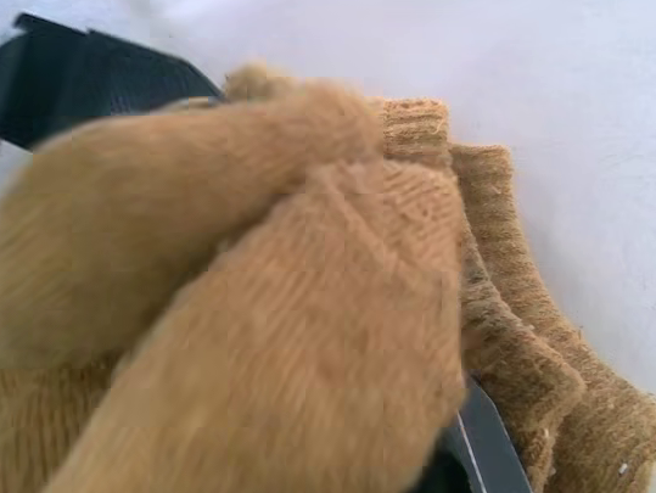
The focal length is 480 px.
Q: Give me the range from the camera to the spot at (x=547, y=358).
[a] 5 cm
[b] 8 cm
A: [b]
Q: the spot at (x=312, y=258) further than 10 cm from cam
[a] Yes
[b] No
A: [b]
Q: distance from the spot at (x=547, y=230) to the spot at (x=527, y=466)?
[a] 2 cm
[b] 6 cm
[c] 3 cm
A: [b]
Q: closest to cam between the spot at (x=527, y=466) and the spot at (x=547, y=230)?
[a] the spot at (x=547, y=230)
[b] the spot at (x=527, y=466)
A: [b]
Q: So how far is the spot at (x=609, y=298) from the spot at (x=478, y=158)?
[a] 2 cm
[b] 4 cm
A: [b]
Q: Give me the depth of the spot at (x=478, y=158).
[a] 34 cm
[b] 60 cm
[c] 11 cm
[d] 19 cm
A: [c]
